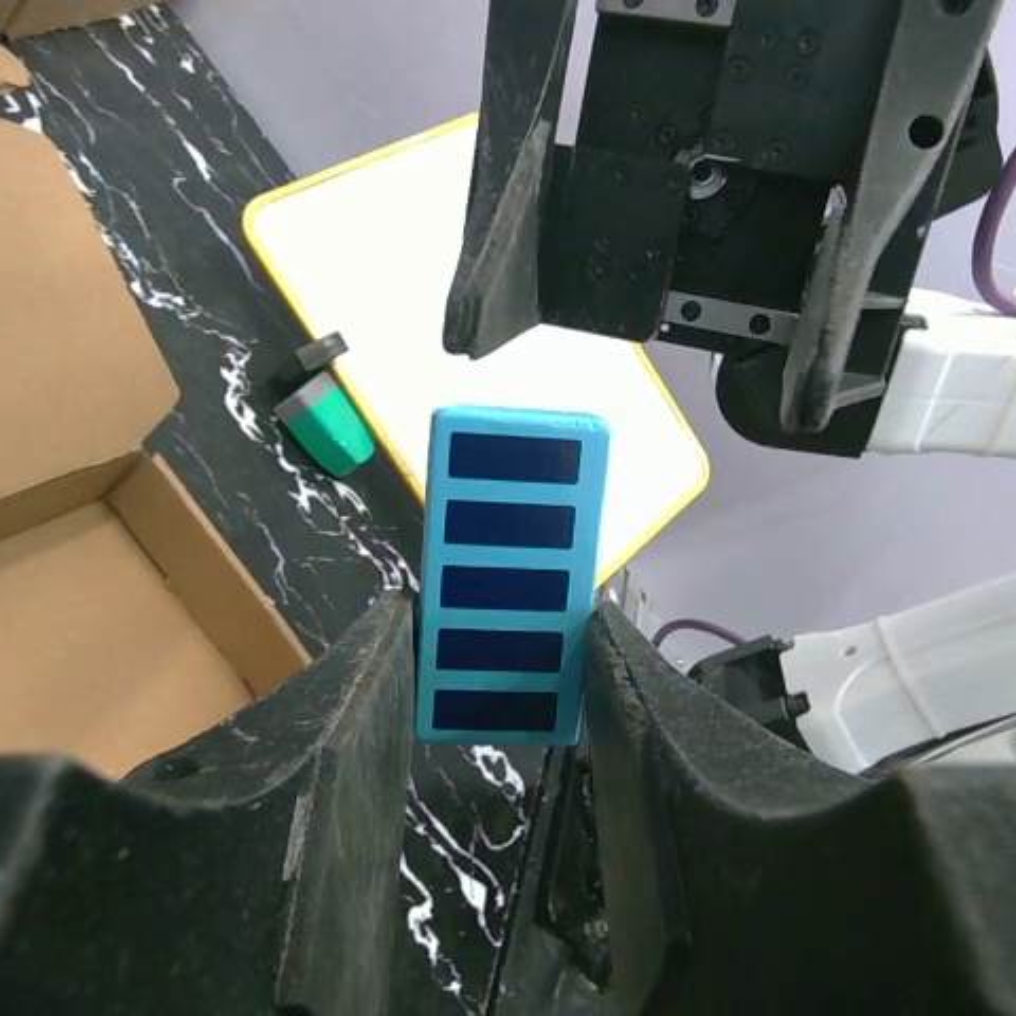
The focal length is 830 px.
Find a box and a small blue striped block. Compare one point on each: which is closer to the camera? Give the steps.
Box: pixel (47, 602), depth ≈ 27.9 cm
Small blue striped block: pixel (513, 475), depth ≈ 13.3 cm
Comparison: 13.3 < 27.9
Answer: small blue striped block
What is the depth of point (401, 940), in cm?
33.5
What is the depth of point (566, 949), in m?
0.424
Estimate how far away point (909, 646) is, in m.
0.414
